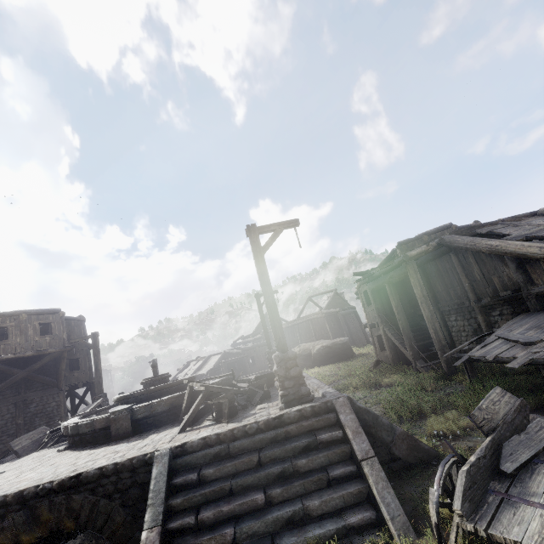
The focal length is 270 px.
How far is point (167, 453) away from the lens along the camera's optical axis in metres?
5.26

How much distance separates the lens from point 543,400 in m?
6.62

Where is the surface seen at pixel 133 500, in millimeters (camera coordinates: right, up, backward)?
(-2601, -4297, -5121)

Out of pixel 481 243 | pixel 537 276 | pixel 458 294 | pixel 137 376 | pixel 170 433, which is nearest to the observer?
pixel 170 433

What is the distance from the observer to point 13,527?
4930 millimetres

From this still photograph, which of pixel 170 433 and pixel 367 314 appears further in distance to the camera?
pixel 367 314

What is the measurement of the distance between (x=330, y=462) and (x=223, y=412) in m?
2.82

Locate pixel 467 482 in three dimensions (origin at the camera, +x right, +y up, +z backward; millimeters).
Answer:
(2402, -2591, -3350)

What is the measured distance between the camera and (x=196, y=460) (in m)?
5.22

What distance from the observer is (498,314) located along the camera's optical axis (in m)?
10.6

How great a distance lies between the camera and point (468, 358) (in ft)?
26.9

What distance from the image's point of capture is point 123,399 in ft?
31.8

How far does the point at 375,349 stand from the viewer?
17.6 metres

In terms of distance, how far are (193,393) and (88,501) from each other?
404cm

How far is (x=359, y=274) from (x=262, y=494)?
12536 millimetres

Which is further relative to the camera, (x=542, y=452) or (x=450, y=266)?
(x=450, y=266)

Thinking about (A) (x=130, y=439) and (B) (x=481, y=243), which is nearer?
(A) (x=130, y=439)

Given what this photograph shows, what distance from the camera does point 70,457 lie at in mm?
7246

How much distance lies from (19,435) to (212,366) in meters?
13.7

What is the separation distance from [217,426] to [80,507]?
276cm

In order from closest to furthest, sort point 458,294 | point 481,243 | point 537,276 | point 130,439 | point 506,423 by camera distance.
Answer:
point 506,423
point 130,439
point 537,276
point 481,243
point 458,294

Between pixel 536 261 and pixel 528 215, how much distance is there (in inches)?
213

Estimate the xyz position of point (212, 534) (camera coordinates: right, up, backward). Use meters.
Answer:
(-0.93, -4.07, -4.23)
